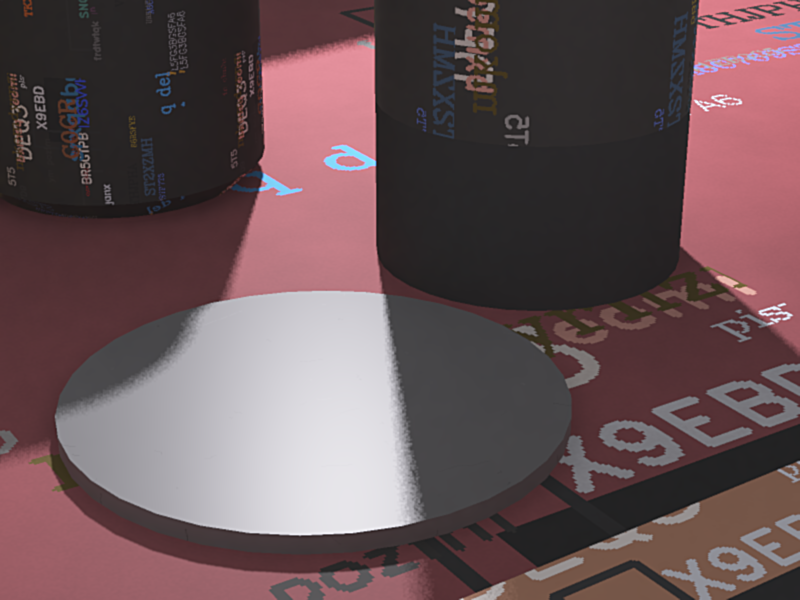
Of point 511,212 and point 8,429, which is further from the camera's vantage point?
point 511,212

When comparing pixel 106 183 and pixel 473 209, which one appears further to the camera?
pixel 106 183

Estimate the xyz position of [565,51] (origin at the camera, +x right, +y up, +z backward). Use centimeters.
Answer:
(3.6, 5.4, -35.1)

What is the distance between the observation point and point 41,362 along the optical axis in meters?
0.353

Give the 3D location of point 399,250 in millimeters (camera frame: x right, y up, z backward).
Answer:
(0, 12, -390)

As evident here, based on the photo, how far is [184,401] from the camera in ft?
1.077

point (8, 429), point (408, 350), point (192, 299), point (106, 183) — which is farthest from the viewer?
point (106, 183)

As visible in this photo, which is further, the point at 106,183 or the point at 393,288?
the point at 106,183

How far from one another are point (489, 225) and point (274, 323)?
5.4cm

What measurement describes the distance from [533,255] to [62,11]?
0.132 metres

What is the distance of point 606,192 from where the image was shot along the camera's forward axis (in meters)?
0.368

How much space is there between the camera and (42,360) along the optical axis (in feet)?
1.161

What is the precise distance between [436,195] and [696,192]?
0.339ft

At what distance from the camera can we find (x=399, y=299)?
0.373m

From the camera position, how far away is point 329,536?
28.4 cm

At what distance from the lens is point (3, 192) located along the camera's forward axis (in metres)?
0.429

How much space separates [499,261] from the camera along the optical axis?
37.3 centimetres

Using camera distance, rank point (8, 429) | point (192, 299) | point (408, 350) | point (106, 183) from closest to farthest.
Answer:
point (8, 429) → point (408, 350) → point (192, 299) → point (106, 183)

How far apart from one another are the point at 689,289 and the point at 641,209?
26 millimetres

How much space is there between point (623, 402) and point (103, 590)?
11.7cm

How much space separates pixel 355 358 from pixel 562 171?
0.064 metres

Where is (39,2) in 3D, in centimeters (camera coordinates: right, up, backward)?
(-8.9, 7.3, -40.1)

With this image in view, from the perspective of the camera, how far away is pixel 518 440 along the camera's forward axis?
31.4 centimetres
